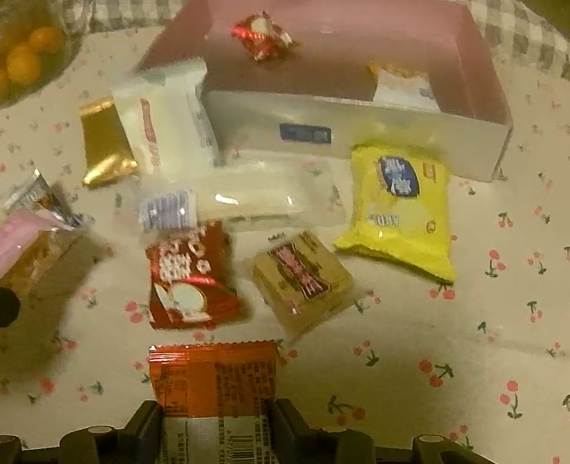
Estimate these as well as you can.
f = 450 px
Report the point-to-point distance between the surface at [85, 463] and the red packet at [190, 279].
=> ~0.131 metres
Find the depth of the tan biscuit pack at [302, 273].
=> ~0.210 metres
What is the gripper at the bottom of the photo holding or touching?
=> It appears to have an orange-topped packet with a barcode between its black fingers.
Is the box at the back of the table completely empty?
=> No, there are a couple of small wrapped items inside the box.
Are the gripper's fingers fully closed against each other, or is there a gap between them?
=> The fingers are apart, with a packet in the gap between them.
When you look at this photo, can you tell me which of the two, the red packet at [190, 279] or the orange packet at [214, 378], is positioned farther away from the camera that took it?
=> the red packet
